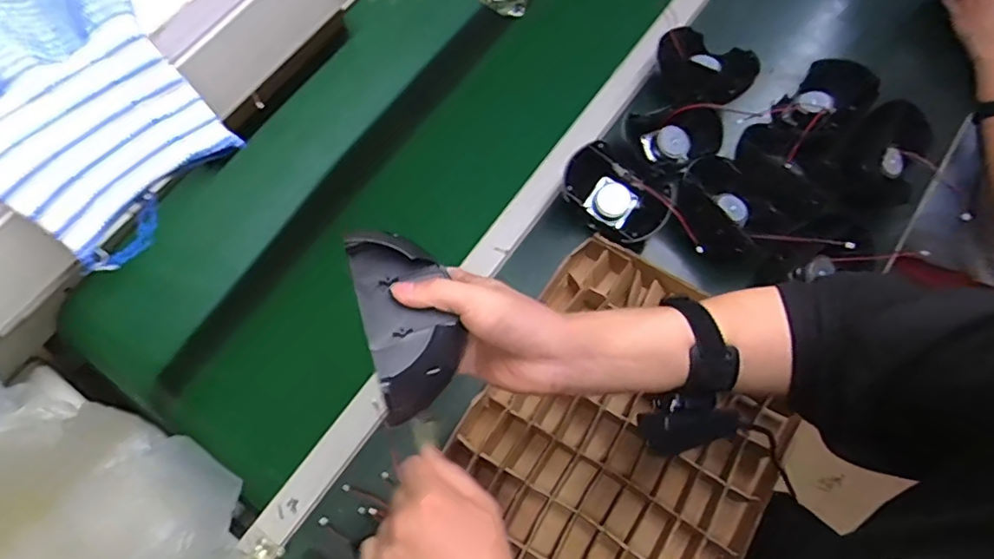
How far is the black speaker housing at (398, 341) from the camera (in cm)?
36.5
